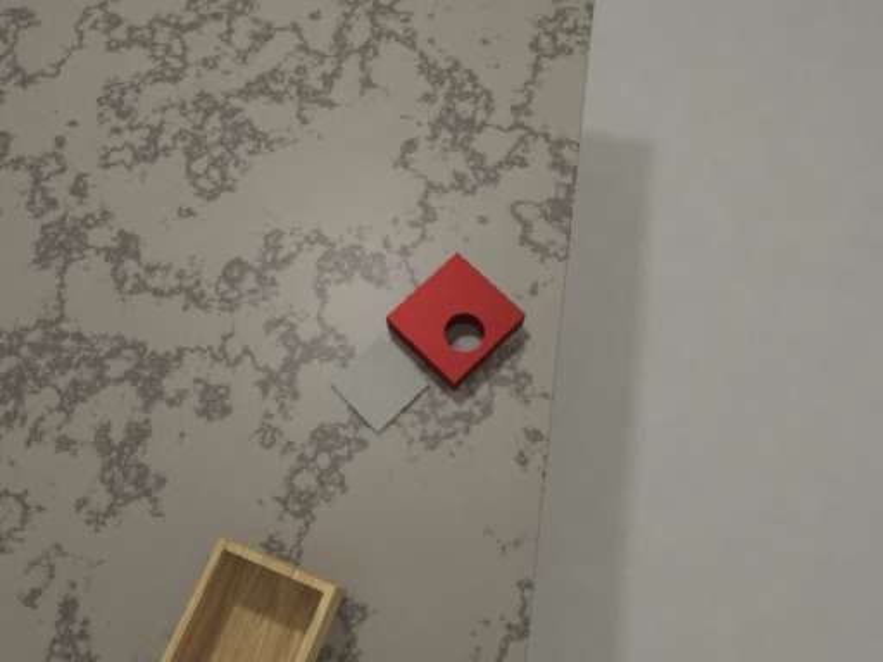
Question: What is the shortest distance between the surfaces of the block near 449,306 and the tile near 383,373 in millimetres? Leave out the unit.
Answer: 11

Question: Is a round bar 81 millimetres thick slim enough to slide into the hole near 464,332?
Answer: No

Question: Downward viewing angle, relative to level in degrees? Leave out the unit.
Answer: 71

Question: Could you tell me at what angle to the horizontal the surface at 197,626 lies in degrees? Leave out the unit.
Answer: 89

